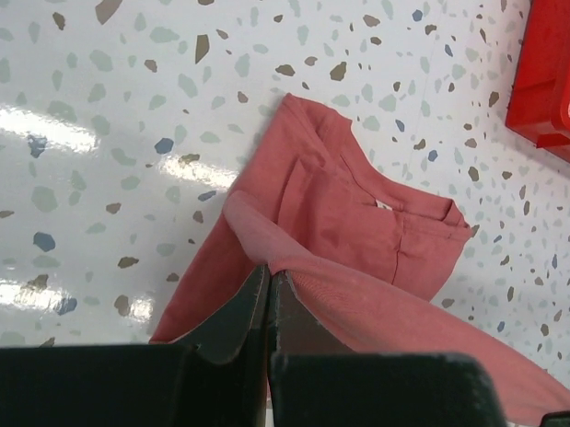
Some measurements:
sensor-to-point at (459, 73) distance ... 17in
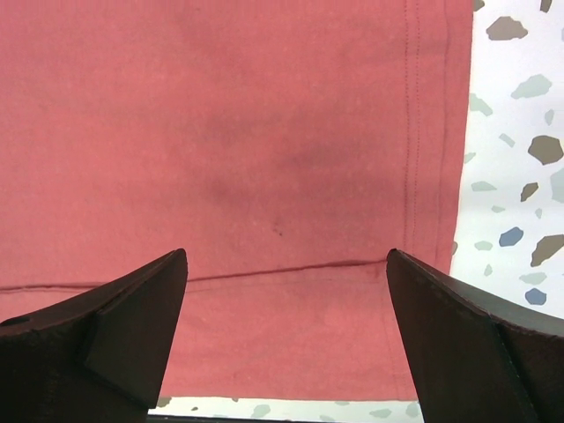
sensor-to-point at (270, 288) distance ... 10in
